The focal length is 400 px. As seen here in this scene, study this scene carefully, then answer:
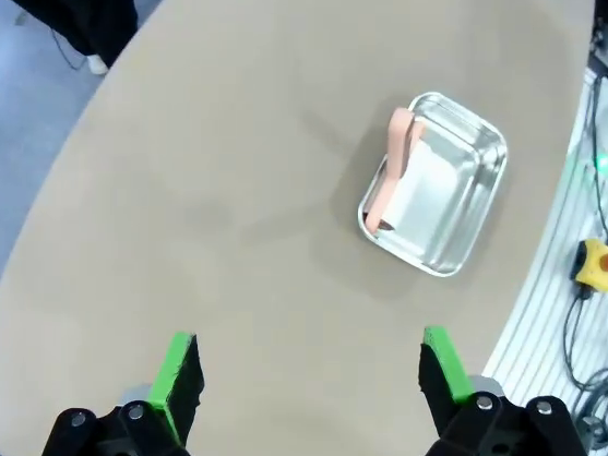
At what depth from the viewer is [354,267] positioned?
0.439 m

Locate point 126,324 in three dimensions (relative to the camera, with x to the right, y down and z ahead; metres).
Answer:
(-0.203, 0.110, 0.412)

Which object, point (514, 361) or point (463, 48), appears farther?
point (514, 361)

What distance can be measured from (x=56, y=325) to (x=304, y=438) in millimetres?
324

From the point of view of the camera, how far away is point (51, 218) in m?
0.415

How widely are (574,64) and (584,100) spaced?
0.726 feet

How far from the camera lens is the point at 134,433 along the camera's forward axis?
8.6 centimetres

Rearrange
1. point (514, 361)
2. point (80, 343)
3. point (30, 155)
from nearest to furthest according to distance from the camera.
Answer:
1. point (80, 343)
2. point (514, 361)
3. point (30, 155)

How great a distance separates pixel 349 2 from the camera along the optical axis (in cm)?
47.0

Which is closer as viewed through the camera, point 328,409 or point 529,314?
point 328,409

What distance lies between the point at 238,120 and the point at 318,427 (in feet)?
1.203

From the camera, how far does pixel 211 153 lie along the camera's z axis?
0.437m

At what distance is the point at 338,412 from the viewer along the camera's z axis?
42.2cm

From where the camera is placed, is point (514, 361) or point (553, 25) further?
point (514, 361)

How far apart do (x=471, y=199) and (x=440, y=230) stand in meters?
0.053

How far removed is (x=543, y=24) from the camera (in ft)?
1.630

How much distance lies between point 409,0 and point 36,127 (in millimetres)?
1427

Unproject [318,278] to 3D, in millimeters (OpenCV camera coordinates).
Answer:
(16, 56, 434)

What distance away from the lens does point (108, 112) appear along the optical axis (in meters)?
0.432

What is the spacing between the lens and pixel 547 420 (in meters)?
0.083

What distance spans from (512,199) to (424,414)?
11.48 inches

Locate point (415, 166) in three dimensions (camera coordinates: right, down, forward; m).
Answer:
(0.128, -0.071, 0.440)

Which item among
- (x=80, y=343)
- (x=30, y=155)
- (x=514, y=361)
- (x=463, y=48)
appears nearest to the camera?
(x=80, y=343)
